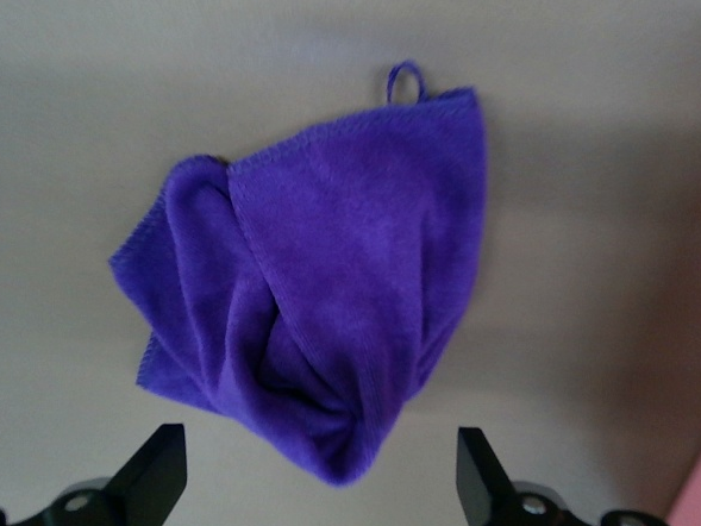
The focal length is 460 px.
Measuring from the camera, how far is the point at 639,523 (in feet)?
0.304

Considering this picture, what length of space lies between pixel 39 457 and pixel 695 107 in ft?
1.273

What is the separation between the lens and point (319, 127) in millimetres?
178

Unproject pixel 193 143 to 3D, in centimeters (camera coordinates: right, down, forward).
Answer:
(-6.6, -5.0, 19.4)

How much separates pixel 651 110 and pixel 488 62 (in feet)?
0.210

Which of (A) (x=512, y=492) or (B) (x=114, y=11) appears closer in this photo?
(A) (x=512, y=492)

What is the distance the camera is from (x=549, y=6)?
159 mm

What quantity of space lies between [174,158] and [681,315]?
0.770ft

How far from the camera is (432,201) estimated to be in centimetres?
17.7

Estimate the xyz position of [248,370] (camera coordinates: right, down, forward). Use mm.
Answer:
(-42, 44, 188)

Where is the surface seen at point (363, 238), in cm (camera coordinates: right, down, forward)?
(0.5, -0.9, 18.0)

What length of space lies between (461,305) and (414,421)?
0.280 feet

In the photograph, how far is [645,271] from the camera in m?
0.197

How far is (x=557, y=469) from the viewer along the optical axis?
25.0cm

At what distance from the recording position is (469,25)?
0.165 meters

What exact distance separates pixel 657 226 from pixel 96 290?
10.19 inches

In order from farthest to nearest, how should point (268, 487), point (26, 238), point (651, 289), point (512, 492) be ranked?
point (268, 487) → point (26, 238) → point (651, 289) → point (512, 492)

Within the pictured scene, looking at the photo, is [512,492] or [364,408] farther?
[364,408]

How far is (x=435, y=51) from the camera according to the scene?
6.68 inches

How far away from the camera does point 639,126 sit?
0.566 feet

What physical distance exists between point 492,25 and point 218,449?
255 mm

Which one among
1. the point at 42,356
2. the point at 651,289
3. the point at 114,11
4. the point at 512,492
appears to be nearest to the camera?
the point at 512,492

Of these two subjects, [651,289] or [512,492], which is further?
[651,289]
